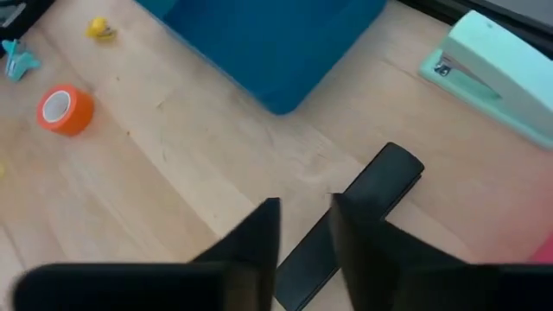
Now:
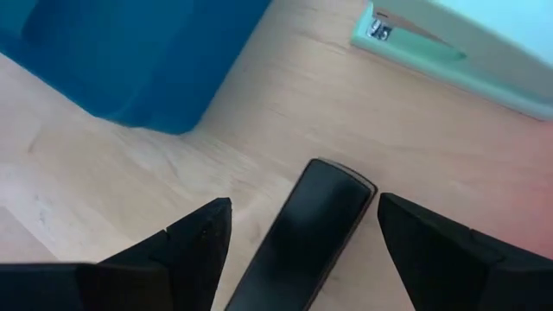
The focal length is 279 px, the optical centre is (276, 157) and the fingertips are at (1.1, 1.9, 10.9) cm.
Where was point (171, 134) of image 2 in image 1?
[272, 113]
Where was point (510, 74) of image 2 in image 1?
[529, 115]
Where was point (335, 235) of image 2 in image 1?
[396, 190]
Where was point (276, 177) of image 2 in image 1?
[347, 156]
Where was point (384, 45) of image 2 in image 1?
[444, 79]
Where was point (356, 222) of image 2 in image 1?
[408, 188]
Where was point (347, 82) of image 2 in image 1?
[410, 100]
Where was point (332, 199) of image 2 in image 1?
[398, 168]
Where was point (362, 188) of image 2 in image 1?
[418, 165]
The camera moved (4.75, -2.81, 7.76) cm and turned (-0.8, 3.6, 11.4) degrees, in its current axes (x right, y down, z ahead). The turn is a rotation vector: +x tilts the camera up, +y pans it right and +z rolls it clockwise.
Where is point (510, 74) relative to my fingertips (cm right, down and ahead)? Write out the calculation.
Same point in image 1: (529, 115)
Lens distortion: small, but the parallax is too slight for a reliable depth
Depth: about 13.7 cm
Right of the camera = (x - centre x) * depth / focal length = (510 - 276) * 13.7 / 279 = 11.5 cm
Down from the camera = (y - centre y) * depth / focal length = (74 - 157) * 13.7 / 279 = -4.1 cm
Offset = (right, down, depth) - fingertips = (11.5, -4.1, 13.7) - (1.1, 1.9, 10.9) = (10.4, -6.0, 2.8) cm
Is that point where the fingertips would close? no
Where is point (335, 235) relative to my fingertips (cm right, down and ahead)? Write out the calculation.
Same point in image 1: (396, 190)
Lens distortion: small
Corrected for the turn = (396, 190) rotated by (0.8, -3.6, -11.4) degrees = (379, 163)
Shift in y = 163 - 235 = -72 px
Pixels from centre = 163 - 157 = 6 px
Depth = (focal length * move down - pixels from centre * move ahead) / shift = (279 * (-2.81) - 6 * 7.76) / (-72) = (-783.99 - 46.56) / (-72) = -830.55 / (-72) = 11.5 cm
Right of the camera = (x - centre x) * depth / focal length = (335 - 276) * 11.5 / 279 = 2.4 cm
Down from the camera = (y - centre y) * depth / focal length = (235 - 157) * 11.5 / 279 = 3.2 cm
Offset = (right, down, depth) - fingertips = (2.4, 3.2, 11.5) - (1.1, 1.9, 10.9) = (1.3, 1.3, 0.6) cm
Is that point where the fingertips would close? maybe
